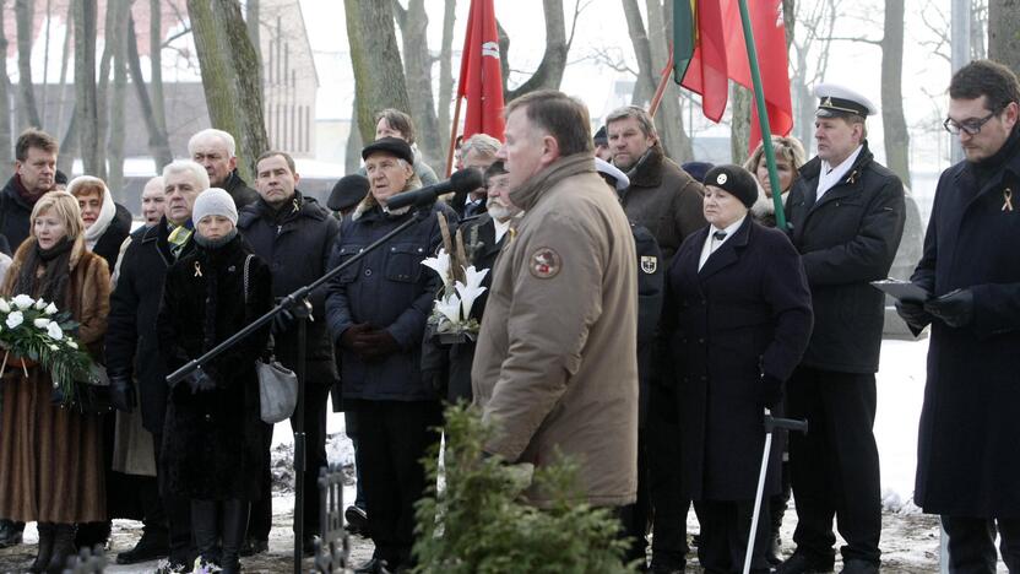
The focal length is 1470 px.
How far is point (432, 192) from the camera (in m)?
5.812
